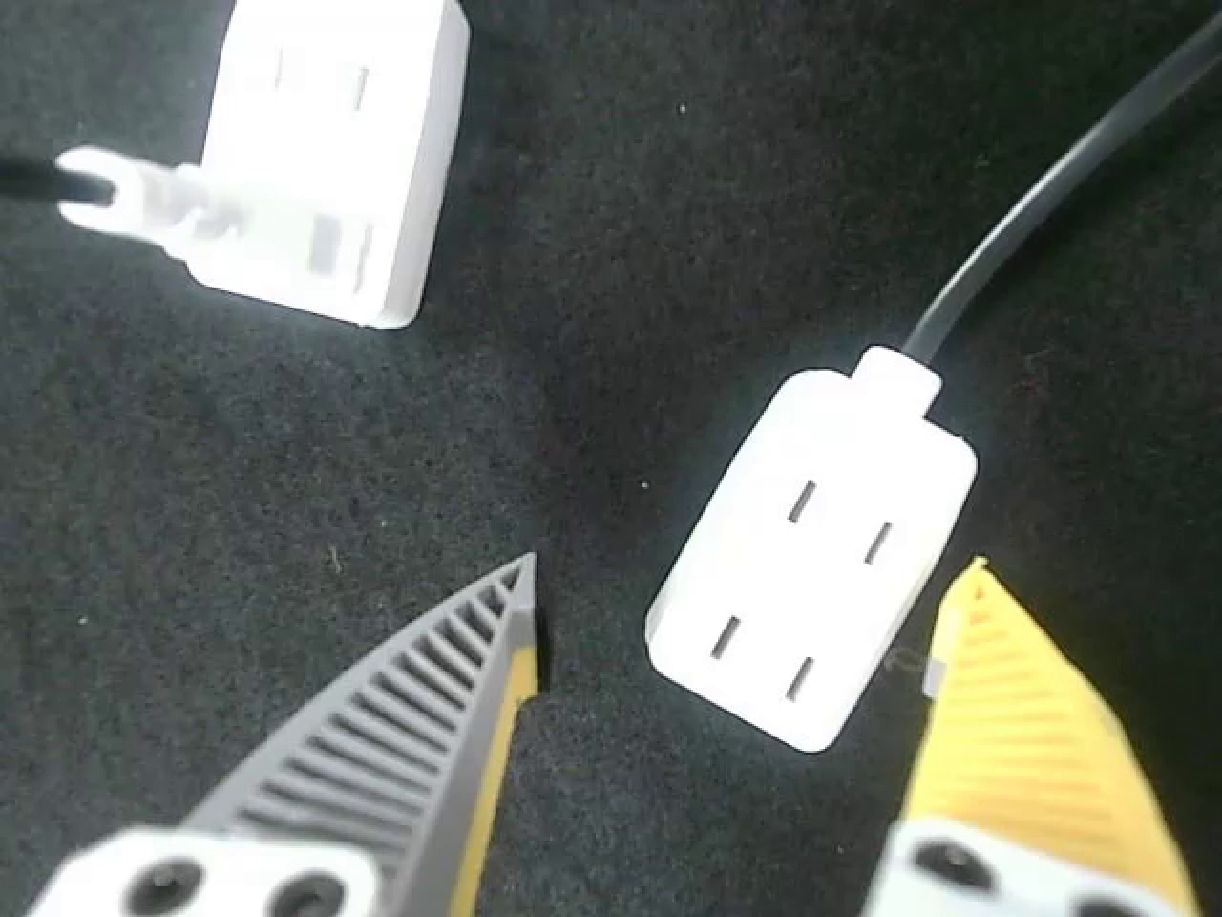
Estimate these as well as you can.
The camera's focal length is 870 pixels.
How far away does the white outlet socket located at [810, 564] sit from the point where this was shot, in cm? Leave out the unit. 11.8
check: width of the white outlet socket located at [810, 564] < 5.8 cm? yes
